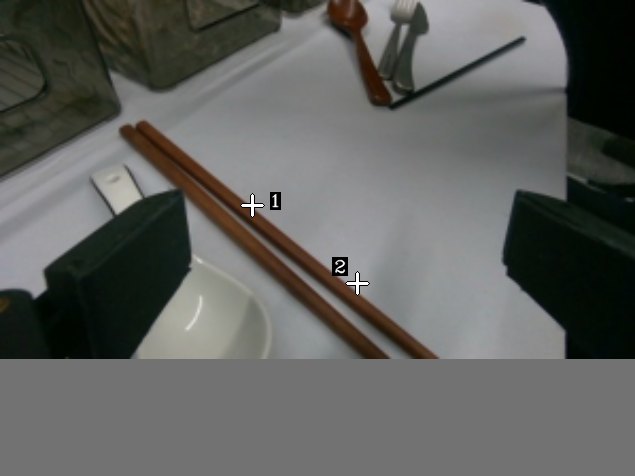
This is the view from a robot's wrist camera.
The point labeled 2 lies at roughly 0.145 m from the camera.
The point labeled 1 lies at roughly 0.167 m from the camera.
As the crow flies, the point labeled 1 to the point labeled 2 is 0.065 m.
